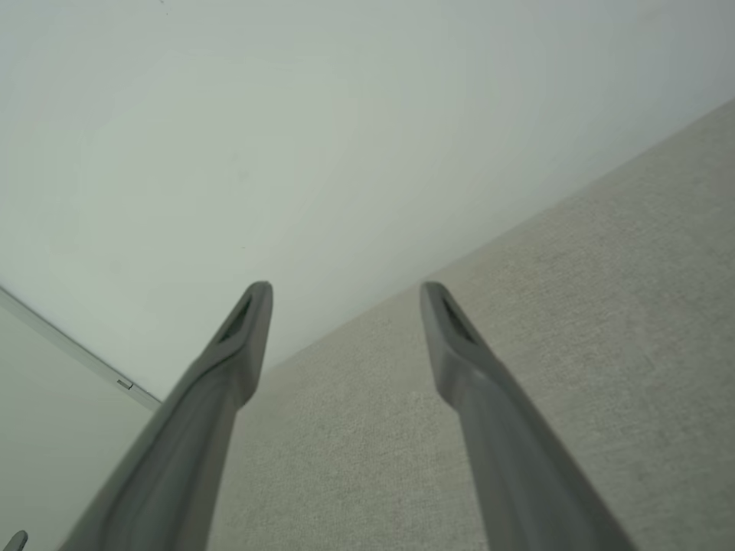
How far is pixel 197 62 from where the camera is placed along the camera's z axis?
0.52 metres

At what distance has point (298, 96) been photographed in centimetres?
53.1

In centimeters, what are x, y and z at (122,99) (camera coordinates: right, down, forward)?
(-38.7, -28.1, 55.7)

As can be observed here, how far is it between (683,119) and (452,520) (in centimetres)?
56.8

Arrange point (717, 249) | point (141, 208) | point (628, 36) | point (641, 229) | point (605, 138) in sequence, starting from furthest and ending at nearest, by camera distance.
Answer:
1. point (141, 208)
2. point (605, 138)
3. point (628, 36)
4. point (641, 229)
5. point (717, 249)

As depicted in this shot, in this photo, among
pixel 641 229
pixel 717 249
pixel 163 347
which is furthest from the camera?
pixel 163 347

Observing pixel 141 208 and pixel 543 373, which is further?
pixel 141 208

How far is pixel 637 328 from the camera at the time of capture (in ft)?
0.77

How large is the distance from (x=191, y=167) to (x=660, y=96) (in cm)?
68.0

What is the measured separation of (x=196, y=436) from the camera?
65 mm

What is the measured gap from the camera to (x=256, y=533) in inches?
12.48

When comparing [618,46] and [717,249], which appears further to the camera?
[618,46]

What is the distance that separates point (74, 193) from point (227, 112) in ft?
1.18

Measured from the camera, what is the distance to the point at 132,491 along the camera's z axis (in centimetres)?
5.4

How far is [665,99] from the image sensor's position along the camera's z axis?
1.591ft

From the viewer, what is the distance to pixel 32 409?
0.74 meters

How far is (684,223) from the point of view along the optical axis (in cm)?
27.2

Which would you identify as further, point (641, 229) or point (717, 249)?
point (641, 229)

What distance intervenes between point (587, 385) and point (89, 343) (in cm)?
104.2

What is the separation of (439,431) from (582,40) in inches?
19.39

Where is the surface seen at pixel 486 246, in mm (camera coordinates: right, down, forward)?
(134, -33, 433)

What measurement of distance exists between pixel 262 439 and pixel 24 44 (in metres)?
0.70

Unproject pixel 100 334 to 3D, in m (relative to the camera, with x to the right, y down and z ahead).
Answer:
(-0.637, 0.142, 0.846)
